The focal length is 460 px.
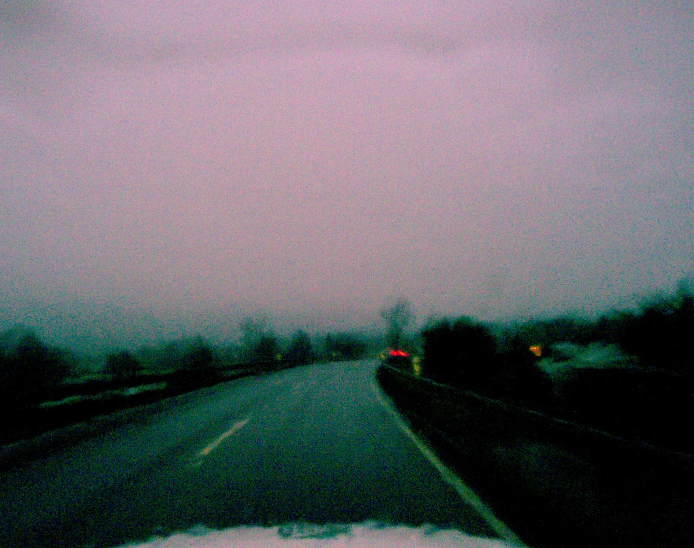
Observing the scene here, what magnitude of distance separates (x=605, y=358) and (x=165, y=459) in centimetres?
615

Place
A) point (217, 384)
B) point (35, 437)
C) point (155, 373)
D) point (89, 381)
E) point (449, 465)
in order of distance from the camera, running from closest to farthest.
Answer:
point (449, 465) < point (35, 437) < point (89, 381) < point (155, 373) < point (217, 384)

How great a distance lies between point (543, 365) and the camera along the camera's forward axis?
4079 cm

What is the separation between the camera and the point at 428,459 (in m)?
6.31

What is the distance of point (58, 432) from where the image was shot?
796 centimetres

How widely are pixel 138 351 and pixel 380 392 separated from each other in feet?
26.0

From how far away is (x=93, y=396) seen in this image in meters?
12.7

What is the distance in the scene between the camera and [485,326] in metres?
46.4

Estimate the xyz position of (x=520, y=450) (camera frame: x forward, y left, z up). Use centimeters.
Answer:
(607, -230, -231)

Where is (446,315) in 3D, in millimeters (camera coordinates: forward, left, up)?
(46808, -9771, -4113)

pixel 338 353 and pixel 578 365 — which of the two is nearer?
pixel 578 365

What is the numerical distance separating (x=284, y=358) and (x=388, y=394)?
21.6 meters

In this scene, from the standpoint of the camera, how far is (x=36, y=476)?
191 inches

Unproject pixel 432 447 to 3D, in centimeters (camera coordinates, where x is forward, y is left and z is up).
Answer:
(667, -127, -253)

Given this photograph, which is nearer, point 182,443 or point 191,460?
point 191,460

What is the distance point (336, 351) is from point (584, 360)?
5575 cm

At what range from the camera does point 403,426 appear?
8.97 metres

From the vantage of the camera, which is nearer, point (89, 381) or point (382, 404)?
point (89, 381)

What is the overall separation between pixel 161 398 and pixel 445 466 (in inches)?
398

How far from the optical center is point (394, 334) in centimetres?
1352

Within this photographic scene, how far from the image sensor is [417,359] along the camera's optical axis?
530 inches

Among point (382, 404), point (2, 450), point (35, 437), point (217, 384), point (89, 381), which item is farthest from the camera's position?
point (217, 384)

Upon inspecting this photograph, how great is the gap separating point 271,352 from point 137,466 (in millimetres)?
31311
